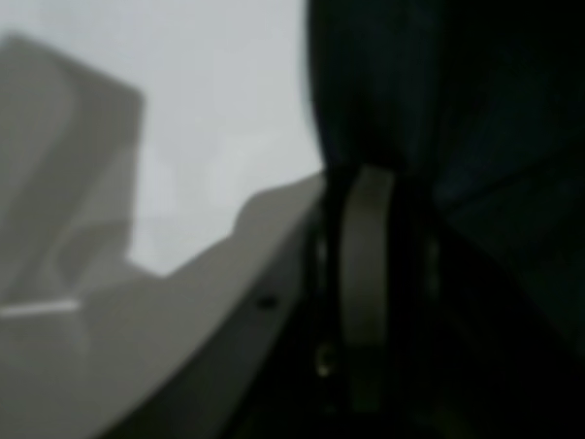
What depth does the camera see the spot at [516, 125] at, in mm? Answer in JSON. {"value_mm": 136}
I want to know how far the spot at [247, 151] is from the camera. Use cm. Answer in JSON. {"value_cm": 11.3}
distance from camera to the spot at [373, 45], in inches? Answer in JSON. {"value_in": 4.3}
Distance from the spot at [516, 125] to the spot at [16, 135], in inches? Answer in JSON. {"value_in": 4.4}
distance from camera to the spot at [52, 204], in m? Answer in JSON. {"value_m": 0.105}
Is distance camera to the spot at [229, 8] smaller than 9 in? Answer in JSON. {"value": true}
